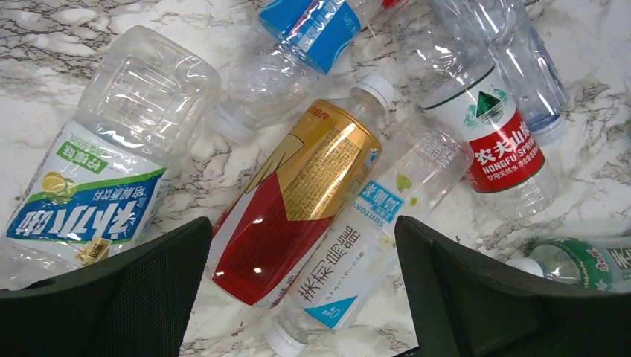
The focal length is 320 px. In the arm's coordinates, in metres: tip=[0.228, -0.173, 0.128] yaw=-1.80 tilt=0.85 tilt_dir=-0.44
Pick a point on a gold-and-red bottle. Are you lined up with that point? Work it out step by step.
Gold-and-red bottle: at (297, 201)
Spot straight below the gripper: (285, 207)
Gap right in the picture ≈ 0.007 m
Gap up in the picture ≈ 0.004 m
Picture right, in the arm's axes = (cos(yaw), sin(yaw)) = (cos(-1.80), sin(-1.80)) = (-0.227, -0.974)
Picture up, in the arm's axes = (-sin(yaw), cos(yaw)) = (0.974, -0.227)
Move = gap right × picture right + gap up × picture up = 0.007 × (-0.227, -0.974) + 0.004 × (0.974, -0.227) = (0.002, -0.008) m
New position = tip + move = (0.228, -0.173) + (0.002, -0.008) = (0.230, -0.181) m
Distance to move = √(0.002² + (-0.008)²) = 0.008 m
Lined up (within 0.02 m)? 0.008 < 0.02, so yes
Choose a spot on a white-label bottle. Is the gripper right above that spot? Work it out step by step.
White-label bottle: at (357, 245)
Spot straight below the gripper: (285, 207)
Gap right in the picture ≈ 0.051 m
Gap up in the picture ≈ -0.029 m
Picture right, in the arm's axes = (cos(yaw), sin(yaw)) = (cos(-1.80), sin(-1.80)) = (-0.227, -0.974)
Picture up, in the arm's axes = (-sin(yaw), cos(yaw)) = (0.974, -0.227)
Move = gap right × picture right + gap up × picture up = 0.051 × (-0.227, -0.974) + (-0.029) × (0.974, -0.227) = (-0.040, -0.043) m
New position = tip + move = (0.228, -0.173) + (-0.040, -0.043) = (0.188, -0.216) m
Distance to move = √((-0.040)² + (-0.043)²) = 0.059 m
Lined up (within 0.02 m)? 0.059 ≥ 0.02, so no
